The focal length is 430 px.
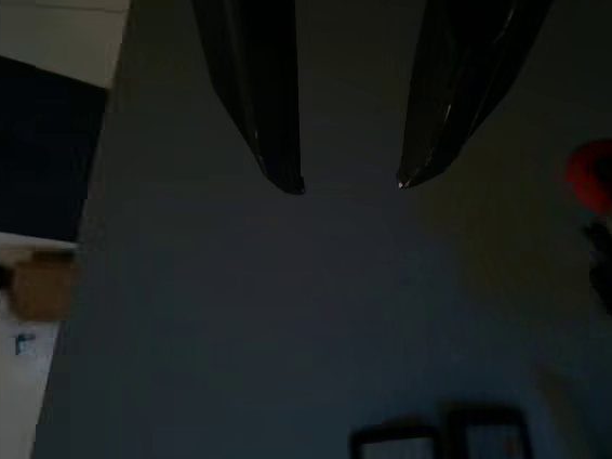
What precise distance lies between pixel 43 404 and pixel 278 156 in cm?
29.9

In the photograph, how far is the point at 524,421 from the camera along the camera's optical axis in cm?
30.9

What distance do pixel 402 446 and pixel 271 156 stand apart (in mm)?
278

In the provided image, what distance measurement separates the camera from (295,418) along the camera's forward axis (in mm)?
303

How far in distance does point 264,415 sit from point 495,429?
16.9cm

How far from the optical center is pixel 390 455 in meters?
0.293

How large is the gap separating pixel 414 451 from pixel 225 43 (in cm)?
30.6

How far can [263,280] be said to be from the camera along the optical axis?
0.345 meters

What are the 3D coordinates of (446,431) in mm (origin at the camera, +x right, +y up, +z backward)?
(101, -146, -304)

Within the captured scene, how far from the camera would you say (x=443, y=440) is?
0.301m

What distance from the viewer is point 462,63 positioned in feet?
0.225

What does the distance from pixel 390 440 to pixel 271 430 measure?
8.4 cm

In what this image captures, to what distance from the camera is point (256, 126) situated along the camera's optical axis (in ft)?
0.258

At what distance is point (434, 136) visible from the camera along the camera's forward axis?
0.084m

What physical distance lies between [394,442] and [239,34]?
0.992 ft

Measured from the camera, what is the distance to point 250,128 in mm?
79

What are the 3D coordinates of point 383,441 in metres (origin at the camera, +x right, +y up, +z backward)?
(0.055, -0.150, -0.297)

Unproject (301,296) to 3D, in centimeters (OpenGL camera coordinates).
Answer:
(-0.4, -5.3, -34.1)
